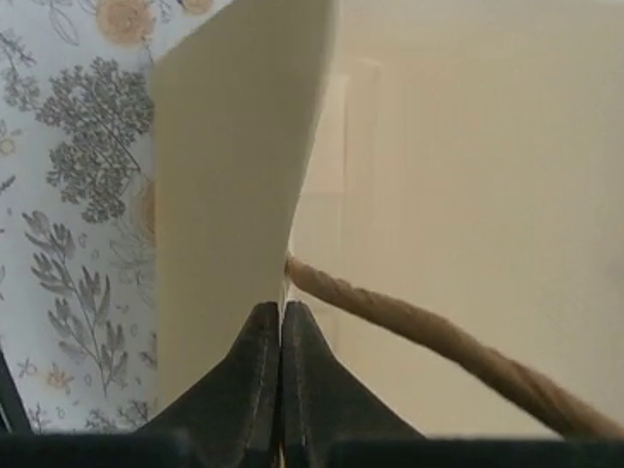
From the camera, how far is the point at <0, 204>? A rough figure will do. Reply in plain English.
The point at <0, 204> appears at a camera distance of 34 centimeters.
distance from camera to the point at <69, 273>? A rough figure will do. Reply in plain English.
The z-distance from the camera to the point at <69, 273> is 36 centimeters.
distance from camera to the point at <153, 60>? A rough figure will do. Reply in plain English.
Measured from the camera, the point at <153, 60> is 36 centimeters away.
